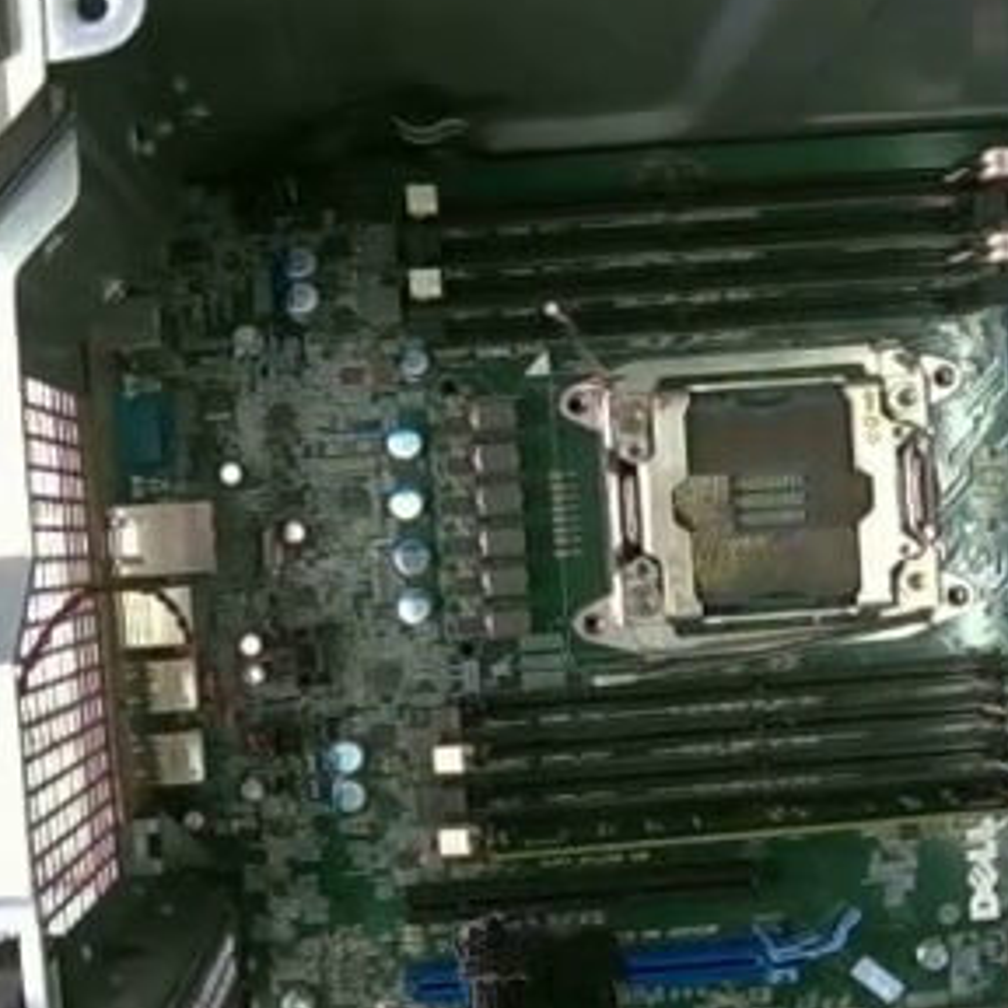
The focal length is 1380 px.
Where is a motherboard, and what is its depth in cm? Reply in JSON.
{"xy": [743, 558], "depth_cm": 34.9}
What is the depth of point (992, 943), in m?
0.36
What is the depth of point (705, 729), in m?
0.35
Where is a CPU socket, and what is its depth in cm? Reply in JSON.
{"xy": [768, 470], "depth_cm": 34.8}
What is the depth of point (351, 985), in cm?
35.4
